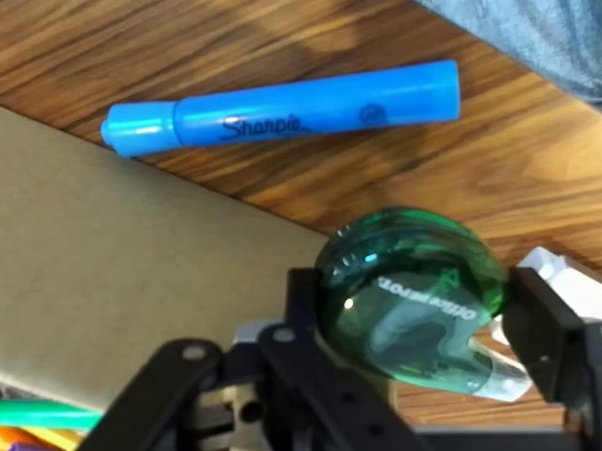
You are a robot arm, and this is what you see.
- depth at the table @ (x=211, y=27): 0.185 meters
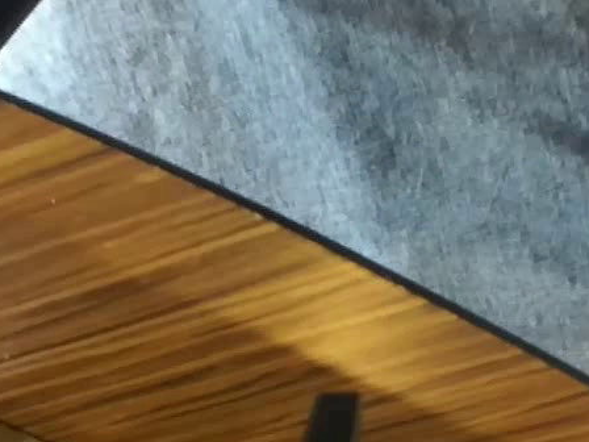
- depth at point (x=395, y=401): 0.259 meters
